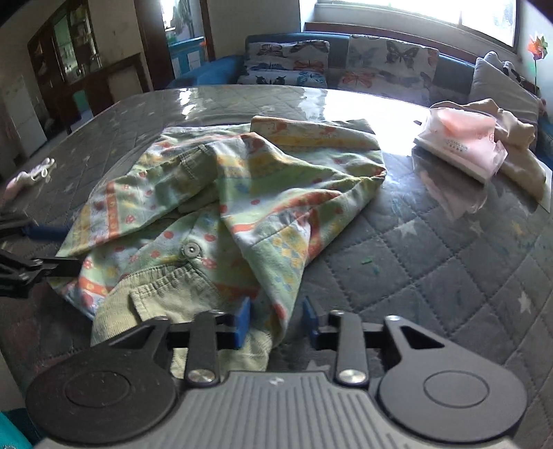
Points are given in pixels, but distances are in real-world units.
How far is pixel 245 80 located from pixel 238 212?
1.625 metres

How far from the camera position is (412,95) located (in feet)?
4.176

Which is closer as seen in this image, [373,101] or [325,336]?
[325,336]

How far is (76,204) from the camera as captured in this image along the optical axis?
28.6 centimetres

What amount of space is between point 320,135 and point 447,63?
5.607ft

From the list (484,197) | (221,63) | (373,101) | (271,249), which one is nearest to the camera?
(271,249)

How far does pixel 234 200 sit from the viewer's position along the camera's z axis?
230 millimetres

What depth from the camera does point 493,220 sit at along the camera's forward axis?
0.212 metres

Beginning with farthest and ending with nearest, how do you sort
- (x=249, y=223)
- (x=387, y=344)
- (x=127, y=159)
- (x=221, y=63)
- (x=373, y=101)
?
(x=221, y=63), (x=373, y=101), (x=127, y=159), (x=249, y=223), (x=387, y=344)

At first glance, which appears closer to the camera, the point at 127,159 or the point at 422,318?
the point at 422,318

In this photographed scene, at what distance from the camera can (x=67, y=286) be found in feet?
0.587

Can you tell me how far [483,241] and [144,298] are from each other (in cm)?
29.9

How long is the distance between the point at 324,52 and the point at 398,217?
1.704 meters

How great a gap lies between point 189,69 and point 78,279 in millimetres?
3636

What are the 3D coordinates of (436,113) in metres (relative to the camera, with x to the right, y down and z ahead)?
(0.225, -0.177, 0.278)

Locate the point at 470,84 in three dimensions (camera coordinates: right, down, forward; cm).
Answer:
(132.2, -105.6, 112.1)

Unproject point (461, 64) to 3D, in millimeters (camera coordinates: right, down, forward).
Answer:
(1250, -1182, 1074)

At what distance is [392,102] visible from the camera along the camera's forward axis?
17.16 inches

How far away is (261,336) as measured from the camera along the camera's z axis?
135mm

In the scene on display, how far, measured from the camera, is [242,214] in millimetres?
215

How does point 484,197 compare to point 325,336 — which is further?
point 484,197

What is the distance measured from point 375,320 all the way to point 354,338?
0.100 m

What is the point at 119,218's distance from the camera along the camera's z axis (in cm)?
22.9
